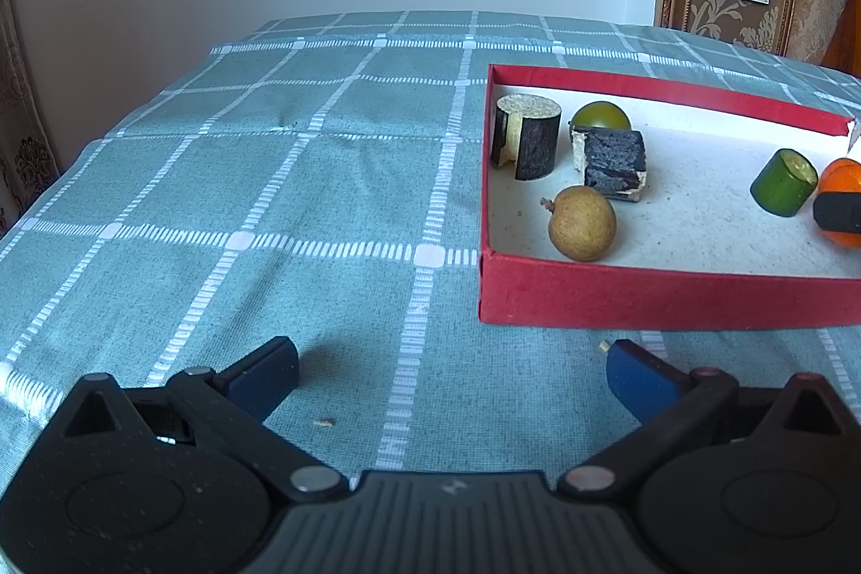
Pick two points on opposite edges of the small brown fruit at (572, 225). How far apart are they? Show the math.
Real size ≈ 2.7 cm
Edges: (548, 231), (615, 216)
Size in pixels = √((615 - 548)² + (231 - 216)²) = 69 px
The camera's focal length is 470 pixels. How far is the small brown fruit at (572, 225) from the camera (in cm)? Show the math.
Distance from the camera = focal length · real size / size in pixels = 470 · 2.7 / 69 = 18.4 cm
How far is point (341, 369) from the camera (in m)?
0.150
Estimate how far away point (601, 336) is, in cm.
16.1
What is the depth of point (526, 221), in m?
0.208
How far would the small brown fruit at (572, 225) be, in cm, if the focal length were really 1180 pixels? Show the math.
Distance from the camera = focal length · real size / size in pixels = 1180 · 2.7 / 69 = 46.2 cm
